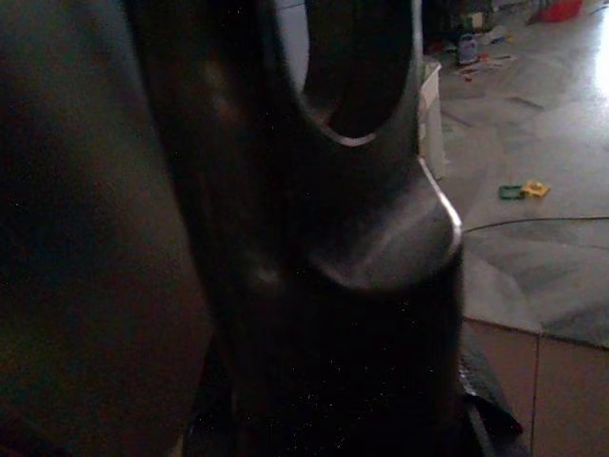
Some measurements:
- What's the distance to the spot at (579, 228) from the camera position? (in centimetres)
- That's 101.2cm.
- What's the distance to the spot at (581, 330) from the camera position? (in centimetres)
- That's 81.3cm.
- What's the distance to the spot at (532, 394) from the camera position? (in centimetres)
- That's 74.8cm.
